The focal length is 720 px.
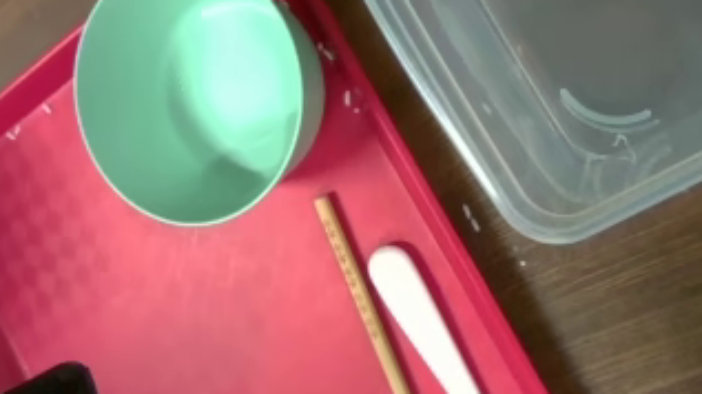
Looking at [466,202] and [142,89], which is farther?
[142,89]

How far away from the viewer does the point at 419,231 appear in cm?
33.9

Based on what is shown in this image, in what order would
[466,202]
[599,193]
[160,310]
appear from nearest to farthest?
1. [599,193]
2. [466,202]
3. [160,310]

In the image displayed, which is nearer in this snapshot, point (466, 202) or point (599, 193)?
point (599, 193)

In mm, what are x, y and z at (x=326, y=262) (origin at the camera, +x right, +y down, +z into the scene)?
(-11, 31, 362)

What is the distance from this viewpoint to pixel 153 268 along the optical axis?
0.408 meters

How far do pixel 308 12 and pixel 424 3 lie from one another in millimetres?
118

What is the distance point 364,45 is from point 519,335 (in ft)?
0.499

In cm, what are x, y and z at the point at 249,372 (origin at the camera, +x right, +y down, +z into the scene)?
(-5.1, 9.1, 39.2)

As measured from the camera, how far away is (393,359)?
351mm

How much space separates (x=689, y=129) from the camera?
27.5 centimetres

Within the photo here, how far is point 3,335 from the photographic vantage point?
0.463m

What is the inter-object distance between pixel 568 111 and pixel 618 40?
0.037 meters

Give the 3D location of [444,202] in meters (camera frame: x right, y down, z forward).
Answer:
(0.044, 0.002, 0.332)

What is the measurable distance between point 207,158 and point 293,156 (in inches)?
2.93

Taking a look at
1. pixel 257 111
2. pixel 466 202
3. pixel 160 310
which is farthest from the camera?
pixel 160 310

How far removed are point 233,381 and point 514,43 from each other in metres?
0.229

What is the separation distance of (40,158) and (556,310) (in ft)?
0.977

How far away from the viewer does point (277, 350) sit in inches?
15.06

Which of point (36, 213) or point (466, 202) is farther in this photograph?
point (36, 213)

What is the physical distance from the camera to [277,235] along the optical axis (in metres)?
0.372

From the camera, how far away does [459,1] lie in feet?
0.978

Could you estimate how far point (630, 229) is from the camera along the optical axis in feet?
0.979
